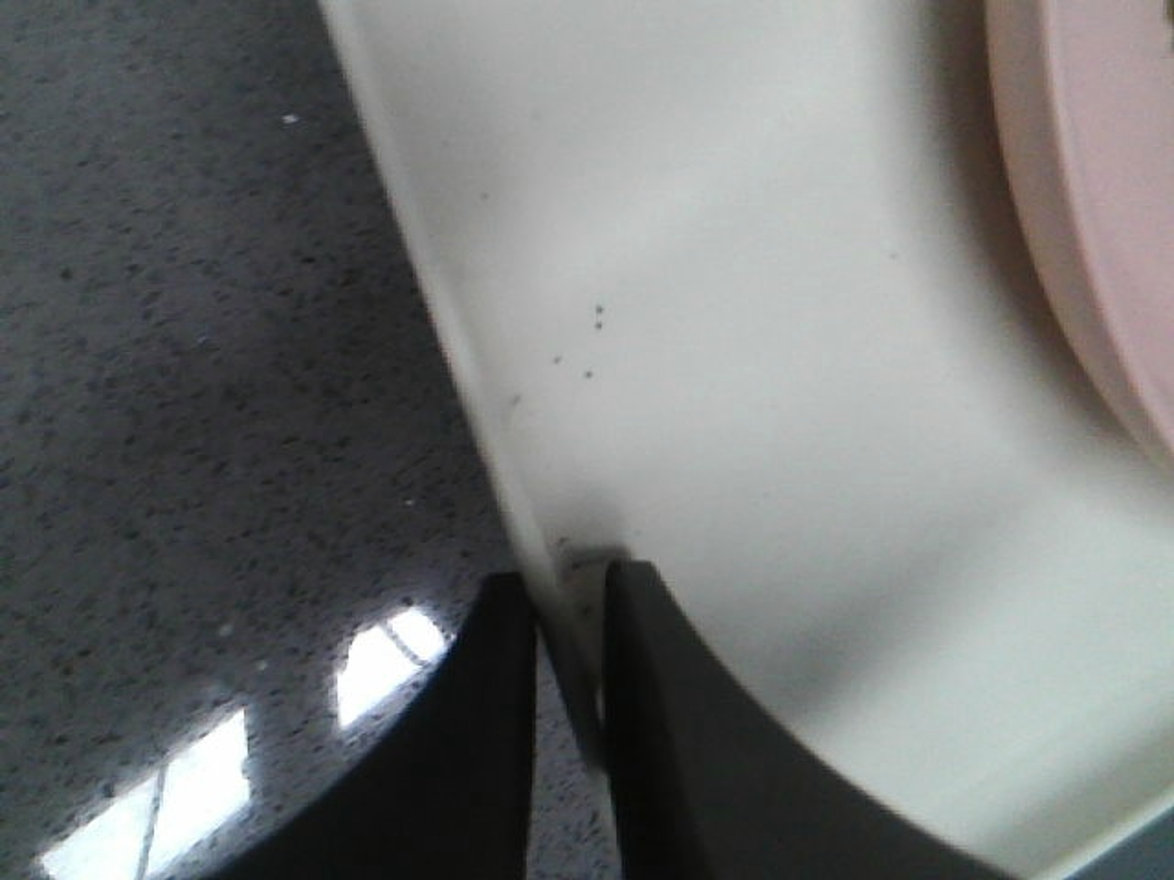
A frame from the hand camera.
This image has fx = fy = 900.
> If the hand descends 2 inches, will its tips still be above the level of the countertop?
Yes
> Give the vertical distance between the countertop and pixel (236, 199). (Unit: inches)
0.0 inches
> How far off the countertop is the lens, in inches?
10.1 inches
